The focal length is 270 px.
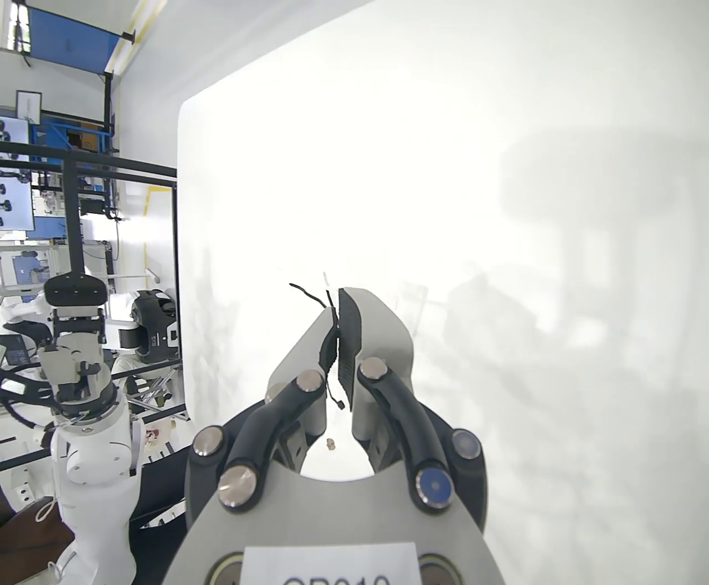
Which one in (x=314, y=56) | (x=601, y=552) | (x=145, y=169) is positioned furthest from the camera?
(x=145, y=169)

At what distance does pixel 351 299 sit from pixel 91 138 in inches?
155.62

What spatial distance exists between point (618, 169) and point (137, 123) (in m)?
3.204

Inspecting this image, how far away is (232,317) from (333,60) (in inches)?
11.89

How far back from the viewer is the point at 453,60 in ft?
0.475

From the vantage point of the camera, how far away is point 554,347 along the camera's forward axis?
5.05 inches

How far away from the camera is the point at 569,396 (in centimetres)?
12.5

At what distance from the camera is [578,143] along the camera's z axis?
0.114m

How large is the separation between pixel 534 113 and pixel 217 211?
1.146 feet

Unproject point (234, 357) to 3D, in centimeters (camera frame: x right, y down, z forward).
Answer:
(-15.4, 9.4, 36.3)

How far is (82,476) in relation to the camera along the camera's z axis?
301 millimetres

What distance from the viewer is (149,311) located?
1860 mm

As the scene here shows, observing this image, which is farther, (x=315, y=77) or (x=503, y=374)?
(x=315, y=77)

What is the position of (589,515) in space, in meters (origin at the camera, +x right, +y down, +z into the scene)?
(0.121, 0.113, 0.120)

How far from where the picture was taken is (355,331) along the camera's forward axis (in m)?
0.099

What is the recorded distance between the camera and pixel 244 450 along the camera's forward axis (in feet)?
0.208

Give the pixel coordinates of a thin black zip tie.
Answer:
(309,296)

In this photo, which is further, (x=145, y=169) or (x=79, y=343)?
(x=145, y=169)
